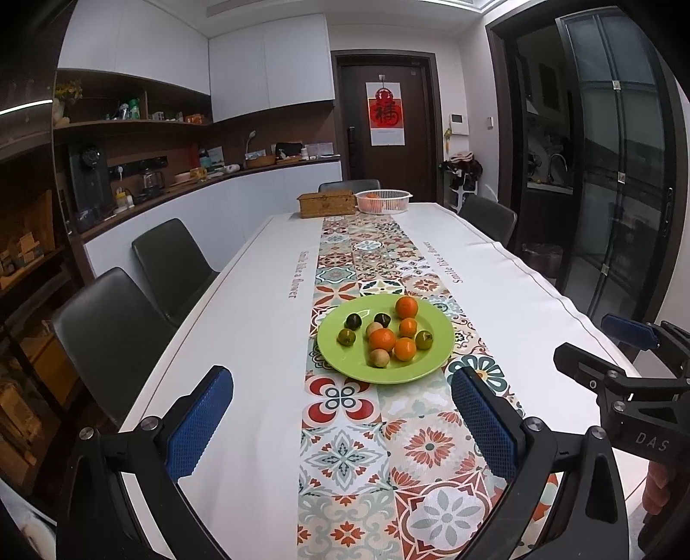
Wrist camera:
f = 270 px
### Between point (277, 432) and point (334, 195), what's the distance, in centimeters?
approximately 105.2 centimeters

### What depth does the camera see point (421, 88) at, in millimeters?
approximately 1956 millimeters

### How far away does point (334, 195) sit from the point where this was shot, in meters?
approximately 1.143 meters

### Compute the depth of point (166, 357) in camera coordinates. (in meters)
approximately 0.417 meters

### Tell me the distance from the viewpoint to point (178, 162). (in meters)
approximately 1.690 meters

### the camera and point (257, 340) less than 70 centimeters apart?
yes

